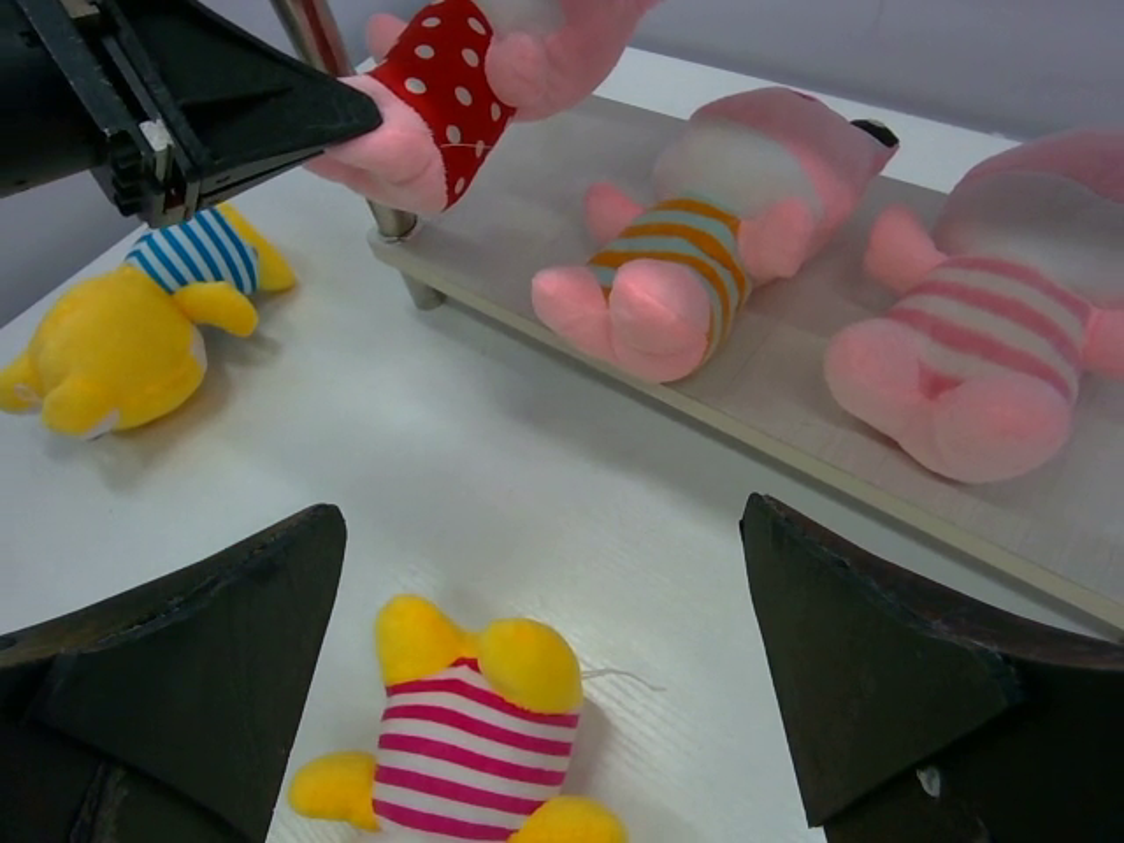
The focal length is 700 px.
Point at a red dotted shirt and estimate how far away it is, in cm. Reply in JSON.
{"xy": [434, 65], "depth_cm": 29.2}
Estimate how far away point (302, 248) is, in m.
0.57
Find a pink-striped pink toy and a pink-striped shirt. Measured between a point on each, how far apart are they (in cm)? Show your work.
Pink-striped pink toy: pixel (1008, 308), depth: about 26.4 cm
Pink-striped shirt: pixel (469, 763), depth: about 26.3 cm
Offset across the image: about 27.0 cm
Depth offset = 26.4 - 26.3 = 0.1 cm
Total distance = sqrt(offset across the image^2 + depth offset^2) = sqrt(27.0^2 + 0.1^2) = 27.0 cm
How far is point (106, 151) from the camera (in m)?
0.23
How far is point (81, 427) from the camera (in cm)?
41.7
